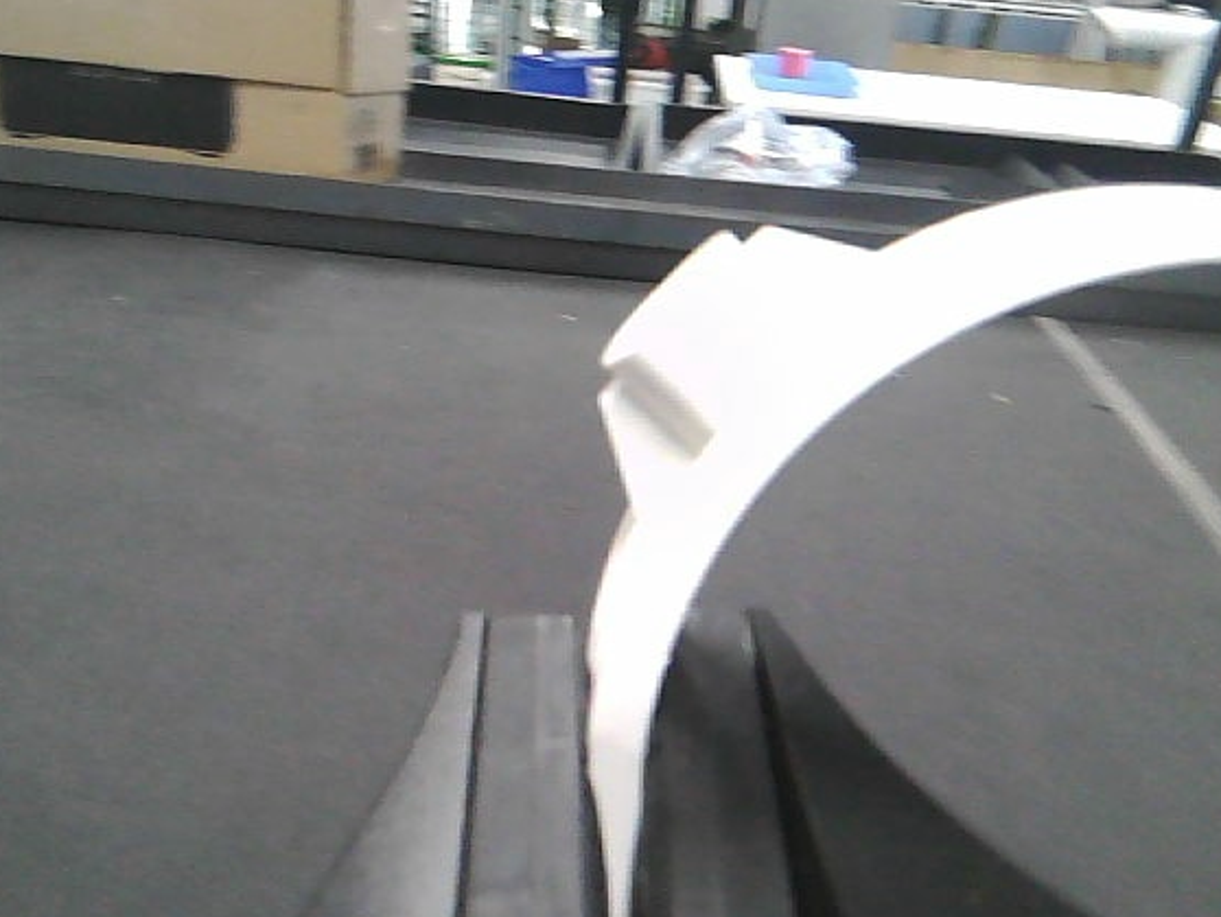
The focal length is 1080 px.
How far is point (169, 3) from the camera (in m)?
1.037
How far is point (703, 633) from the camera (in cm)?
10.4
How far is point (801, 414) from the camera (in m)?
0.100
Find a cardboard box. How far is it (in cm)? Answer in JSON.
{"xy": [208, 121], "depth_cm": 108.2}
